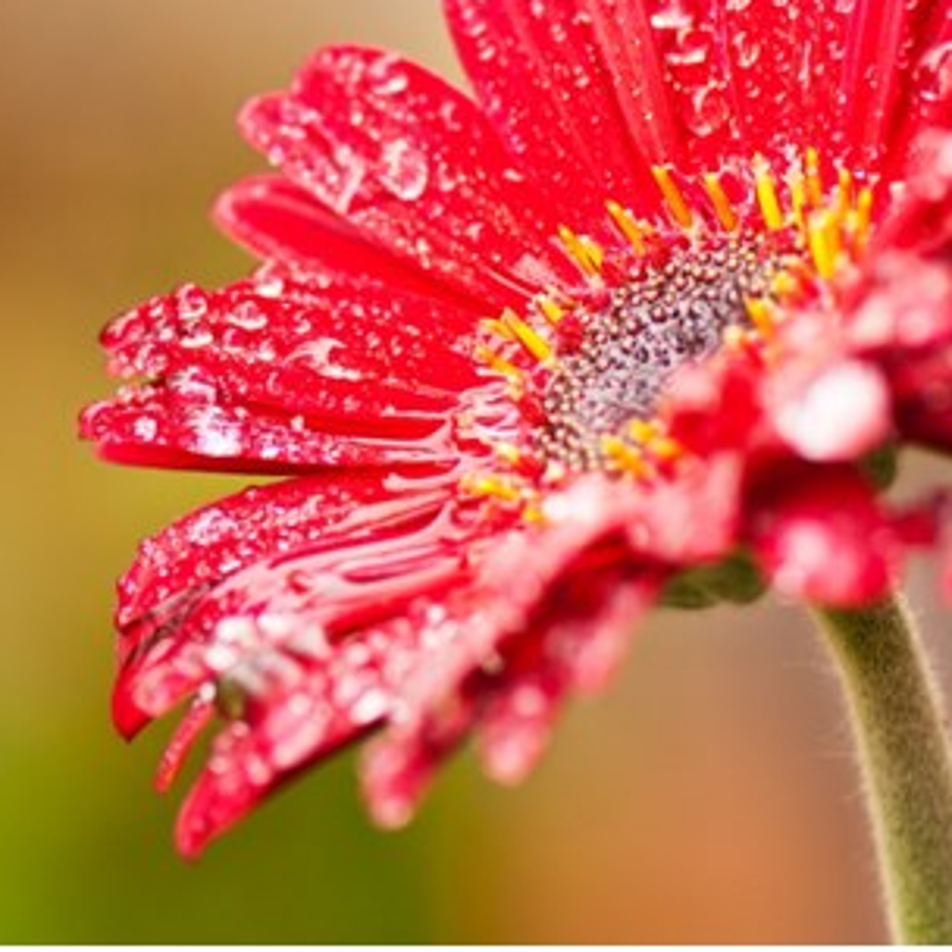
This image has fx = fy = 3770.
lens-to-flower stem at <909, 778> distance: 24.3cm
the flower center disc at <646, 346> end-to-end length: 2.2cm
